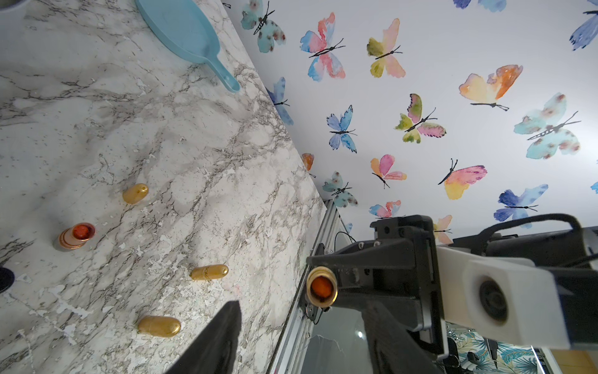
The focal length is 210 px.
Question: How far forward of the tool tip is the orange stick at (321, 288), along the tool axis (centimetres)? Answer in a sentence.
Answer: I'd say 2.6 centimeters.

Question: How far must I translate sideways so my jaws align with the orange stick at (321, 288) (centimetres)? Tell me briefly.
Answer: Roughly 1.2 centimeters right.

